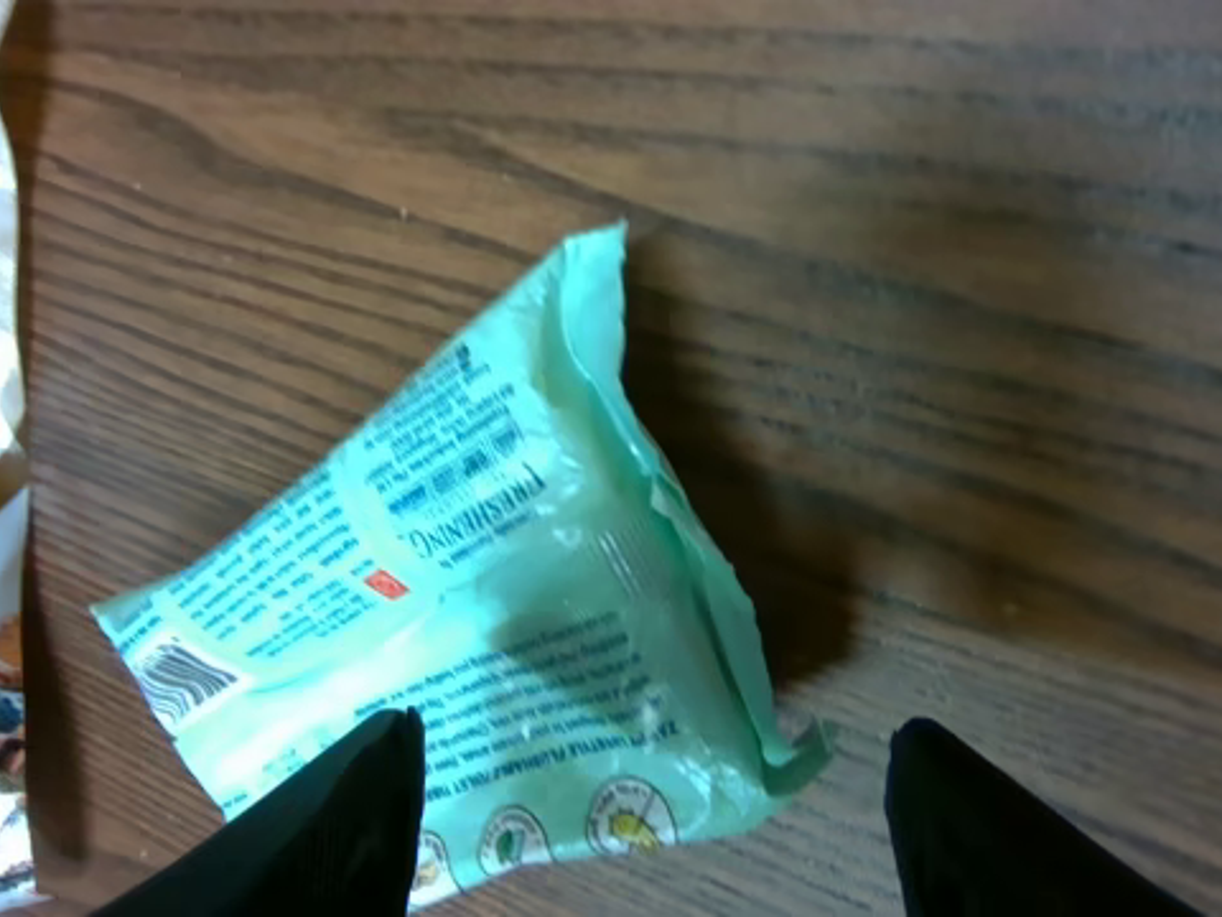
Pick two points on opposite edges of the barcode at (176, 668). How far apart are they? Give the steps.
Physical size ≈ 1.2 cm
Opposite edges: (162, 646), (202, 705)
Apparent size = sqrt((202 - 162)^2 + (705 - 646)^2) = 71 px
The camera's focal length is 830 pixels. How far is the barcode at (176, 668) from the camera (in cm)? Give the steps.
Depth = focal length * physical size / apparent size = 830 * 1.2 / 71 = 14.0 cm
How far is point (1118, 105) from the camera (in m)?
0.10
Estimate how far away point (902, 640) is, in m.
0.12
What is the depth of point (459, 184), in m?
0.13
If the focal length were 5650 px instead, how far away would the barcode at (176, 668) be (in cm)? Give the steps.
Depth = focal length * physical size / apparent size = 5650 * 1.2 / 71 = 95.5 cm
